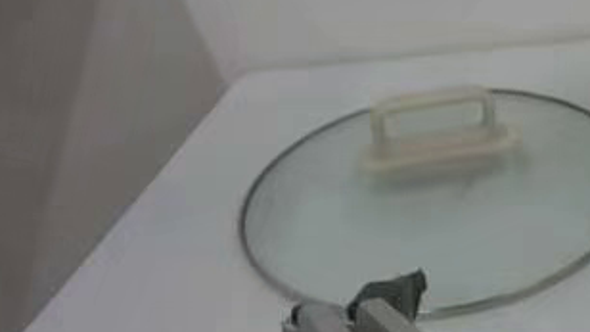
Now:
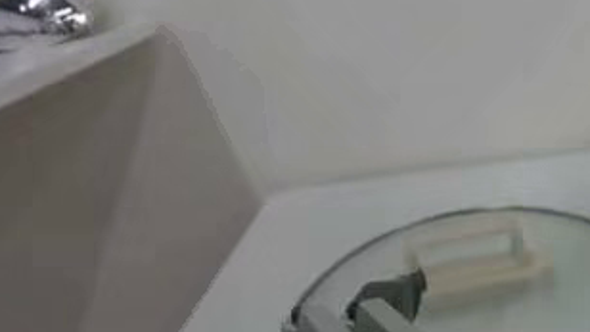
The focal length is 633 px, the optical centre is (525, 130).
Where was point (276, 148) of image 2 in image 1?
[243, 27]
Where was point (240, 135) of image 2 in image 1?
[205, 11]
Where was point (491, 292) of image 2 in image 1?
[461, 166]
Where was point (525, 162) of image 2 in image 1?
[504, 51]
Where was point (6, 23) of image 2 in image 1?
out of view
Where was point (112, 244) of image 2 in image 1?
[71, 123]
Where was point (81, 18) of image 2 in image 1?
out of view
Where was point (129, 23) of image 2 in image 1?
out of view
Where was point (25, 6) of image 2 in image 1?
out of view
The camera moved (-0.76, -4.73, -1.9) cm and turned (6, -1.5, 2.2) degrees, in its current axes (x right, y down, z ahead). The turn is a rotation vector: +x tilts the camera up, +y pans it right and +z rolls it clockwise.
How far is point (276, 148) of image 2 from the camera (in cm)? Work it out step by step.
In image 1: (243, 27)
Lens distortion: small
Corrected for the turn = (243, 27) rotated by (-6, 1.5, -2.2) degrees = (263, 105)
Disparity in y = 105 - 148 = -43 px
Pixels from centre = 105 - 130 = -25 px
Depth = (focal length * move down - pixels from centre * move ahead) / disparity = (633 * (-4.73) - (-25) * (-1.9)) / (-43) = (-2994.09 - 47.5) / (-43) = -3041.59 / (-43) = 70.7 cm
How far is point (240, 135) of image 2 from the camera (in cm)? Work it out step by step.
In image 1: (205, 11)
Lens distortion: small
Corrected for the turn = (205, 11) rotated by (-6, 1.5, -2.2) degrees = (227, 91)
Disparity in y = 91 - 135 = -44 px
Pixels from centre = 91 - 130 = -39 px
Depth = (focal length * move down - pixels from centre * move ahead) / disparity = (633 * (-4.73) - (-39) * (-1.9)) / (-44) = (-2994.09 - 74.1) / (-44) = -3068.19 / (-44) = 69.7 cm
